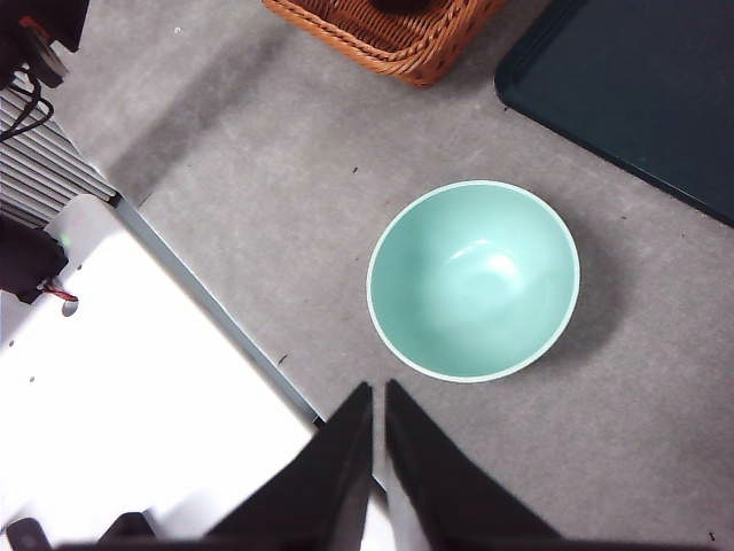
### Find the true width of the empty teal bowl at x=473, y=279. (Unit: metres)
0.117 metres

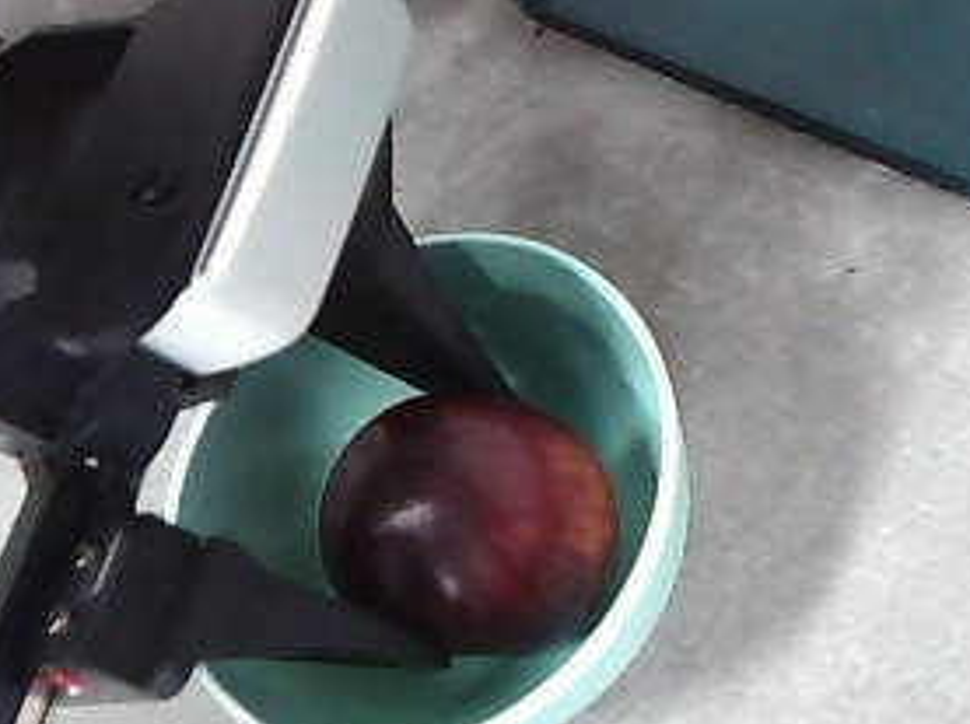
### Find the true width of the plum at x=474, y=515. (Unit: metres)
0.062 metres

